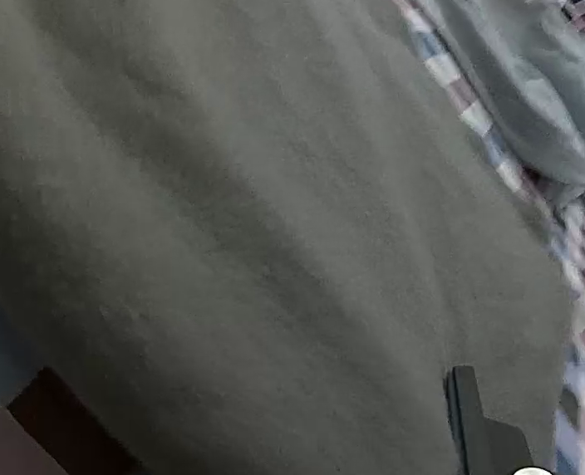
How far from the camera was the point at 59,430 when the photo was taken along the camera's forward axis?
0.079 meters

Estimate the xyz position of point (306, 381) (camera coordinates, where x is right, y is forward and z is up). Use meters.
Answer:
(0.001, 0.070, -0.020)

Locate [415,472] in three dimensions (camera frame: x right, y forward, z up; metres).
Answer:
(0.017, 0.071, -0.036)

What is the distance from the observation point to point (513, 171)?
15.23 inches

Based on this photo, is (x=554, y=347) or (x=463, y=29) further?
(x=463, y=29)

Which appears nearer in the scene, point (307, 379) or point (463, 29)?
point (307, 379)

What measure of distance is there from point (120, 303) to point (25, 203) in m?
0.018

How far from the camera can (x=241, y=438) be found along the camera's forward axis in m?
0.059

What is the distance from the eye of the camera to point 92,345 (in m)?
0.059

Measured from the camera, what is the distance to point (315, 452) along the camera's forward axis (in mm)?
64

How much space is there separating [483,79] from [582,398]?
0.313 meters

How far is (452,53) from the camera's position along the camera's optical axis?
42.4cm

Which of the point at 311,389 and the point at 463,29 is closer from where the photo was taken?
the point at 311,389

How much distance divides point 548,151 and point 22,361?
43.3cm

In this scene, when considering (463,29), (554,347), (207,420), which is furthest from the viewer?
(463,29)

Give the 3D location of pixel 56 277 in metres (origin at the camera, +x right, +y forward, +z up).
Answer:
(-0.030, 0.060, -0.005)

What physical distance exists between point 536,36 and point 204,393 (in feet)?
2.396

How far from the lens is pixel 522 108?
0.406m

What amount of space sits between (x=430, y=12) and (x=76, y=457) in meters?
0.470

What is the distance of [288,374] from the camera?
68 millimetres

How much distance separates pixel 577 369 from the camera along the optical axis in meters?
0.232

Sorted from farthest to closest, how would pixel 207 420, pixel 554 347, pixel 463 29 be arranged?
pixel 463 29 → pixel 554 347 → pixel 207 420

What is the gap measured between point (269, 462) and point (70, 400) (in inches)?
1.74
